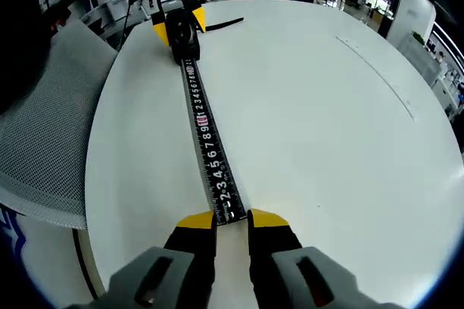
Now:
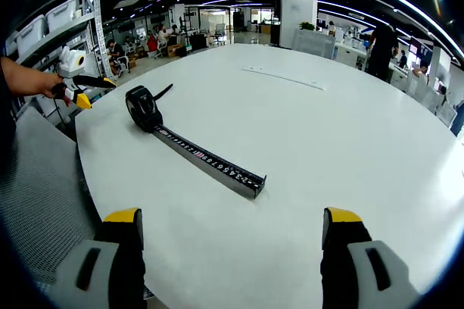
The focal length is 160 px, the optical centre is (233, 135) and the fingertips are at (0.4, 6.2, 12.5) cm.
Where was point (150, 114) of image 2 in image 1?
[184, 44]
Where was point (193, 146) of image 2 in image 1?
[205, 104]
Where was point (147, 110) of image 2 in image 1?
[181, 39]
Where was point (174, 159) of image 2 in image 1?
[178, 109]
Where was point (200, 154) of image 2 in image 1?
[204, 121]
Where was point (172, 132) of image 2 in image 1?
[198, 73]
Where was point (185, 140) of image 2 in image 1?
[203, 91]
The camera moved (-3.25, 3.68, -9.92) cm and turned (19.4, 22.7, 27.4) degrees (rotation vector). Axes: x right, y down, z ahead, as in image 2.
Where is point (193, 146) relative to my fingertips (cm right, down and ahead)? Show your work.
Match in image 1: (205, 104)
Lens distortion: small
Corrected for the turn = (205, 104) rotated by (-19.4, -22.7, -27.4) degrees = (132, 194)
Shift in x = 132 - 193 = -61 px
Pixels from centre = 132 - 233 = -101 px
Depth = (focal length × move right - pixels from centre × move ahead) / shift = (160 × (-3.25) - (-101) × (-9.92)) / (-61) = (-520 - 1001.92) / (-61) = -1521.92 / (-61) = 24.9 cm
Right of the camera ≈ -6.4 cm
Down from the camera ≈ 1.7 cm
From the fingertips = (right, down, depth) - fingertips = (-6.4, 1.7, 24.9) - (0.4, 6.2, 12.5) = (-6.8, -4.5, 12.4) cm
Between the fingers? no
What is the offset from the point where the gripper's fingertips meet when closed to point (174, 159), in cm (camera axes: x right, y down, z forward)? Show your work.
Match in image 1: (178, 109)
Lens distortion: small
Corrected for the turn = (178, 109) rotated by (-19.4, -22.7, -27.4) degrees = (95, 219)
Shift in x = 95 - 174 = -79 px
Pixels from centre = 95 - 233 = -138 px
Depth = (focal length × move right - pixels from centre × move ahead) / shift = (160 × (-3.25) - (-138) × (-9.92)) / (-79) = (-520 - 1368.96) / (-79) = -1888.96 / (-79) = 23.9 cm
Right of the camera ≈ -9.3 cm
Down from the camera ≈ 3.7 cm
From the fingertips = (right, down, depth) - fingertips = (-9.3, 3.7, 23.9) - (0.4, 6.2, 12.5) = (-9.7, -2.5, 11.4) cm
Between the fingers? no
